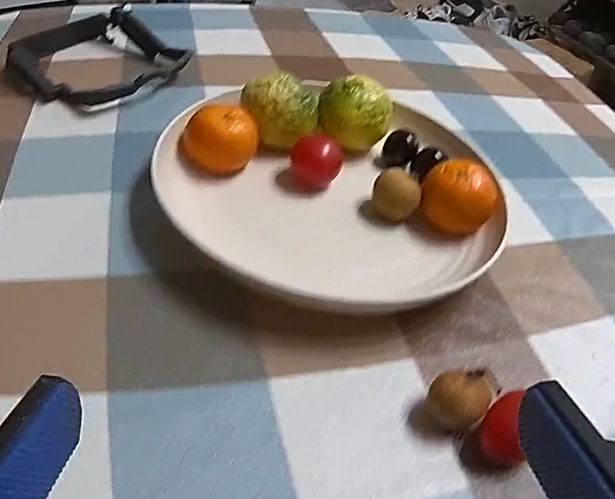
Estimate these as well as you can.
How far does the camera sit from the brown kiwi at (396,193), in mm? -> 276 mm
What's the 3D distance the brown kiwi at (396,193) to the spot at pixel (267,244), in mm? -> 73 mm
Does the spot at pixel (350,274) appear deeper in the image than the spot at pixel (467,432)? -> yes
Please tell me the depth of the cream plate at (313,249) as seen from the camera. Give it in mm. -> 265 mm
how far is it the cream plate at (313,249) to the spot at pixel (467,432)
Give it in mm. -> 118 mm
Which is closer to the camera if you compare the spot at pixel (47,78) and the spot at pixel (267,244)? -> the spot at pixel (267,244)
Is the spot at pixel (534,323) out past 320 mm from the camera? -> no
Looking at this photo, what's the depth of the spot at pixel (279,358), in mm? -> 218 mm
